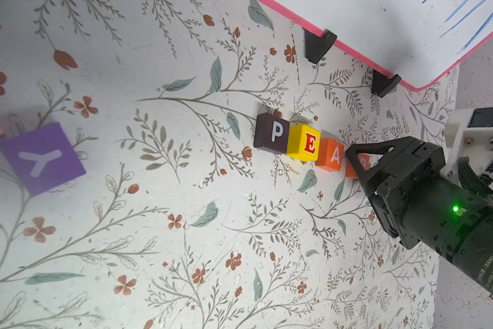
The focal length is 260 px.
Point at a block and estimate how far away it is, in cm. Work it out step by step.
Position in the image: (332, 156)
Edge pixels: (327, 171), (334, 140)
Apparent span = sqrt((334 - 327)^2 + (171 - 140)^2) = 32 px
True span ≈ 3.4 cm
Distance = focal length * true span / apparent span = 260 * 3.4 / 32 = 27.6 cm
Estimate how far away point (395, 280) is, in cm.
47.1
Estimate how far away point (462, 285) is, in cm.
65.2
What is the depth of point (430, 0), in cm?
26.5
